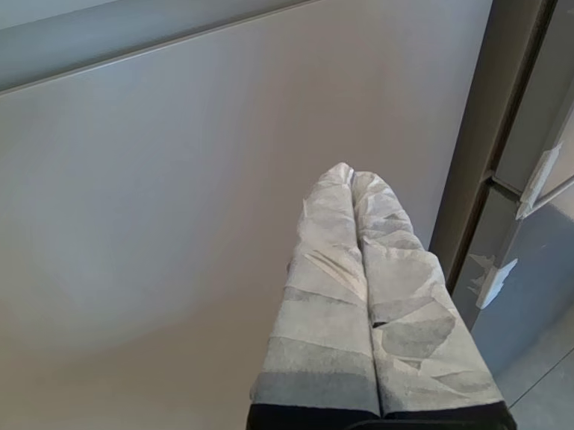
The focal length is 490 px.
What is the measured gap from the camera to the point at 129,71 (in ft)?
0.893

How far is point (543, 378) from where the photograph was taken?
1.158 m

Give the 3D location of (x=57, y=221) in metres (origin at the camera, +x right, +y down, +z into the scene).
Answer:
(-0.141, 0.004, 0.304)

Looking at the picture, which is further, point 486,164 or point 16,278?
point 486,164

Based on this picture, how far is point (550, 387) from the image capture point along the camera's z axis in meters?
1.144

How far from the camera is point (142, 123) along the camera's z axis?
0.296 metres

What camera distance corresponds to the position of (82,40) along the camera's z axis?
0.849 ft

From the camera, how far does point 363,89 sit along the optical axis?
1.285 feet

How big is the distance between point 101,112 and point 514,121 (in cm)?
40.3

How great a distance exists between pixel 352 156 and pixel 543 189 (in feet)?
0.799

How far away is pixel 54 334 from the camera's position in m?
0.361

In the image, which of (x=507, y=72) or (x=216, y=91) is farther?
(x=507, y=72)

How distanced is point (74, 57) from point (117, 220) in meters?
0.110

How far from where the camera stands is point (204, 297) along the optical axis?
1.433 feet

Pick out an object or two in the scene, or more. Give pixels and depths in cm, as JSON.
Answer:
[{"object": "pale cabinet panel", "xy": [91, 200], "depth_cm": 30.7}]

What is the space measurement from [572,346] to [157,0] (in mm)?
1315

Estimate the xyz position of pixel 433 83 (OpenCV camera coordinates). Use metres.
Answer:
(0.133, -0.120, 0.437)
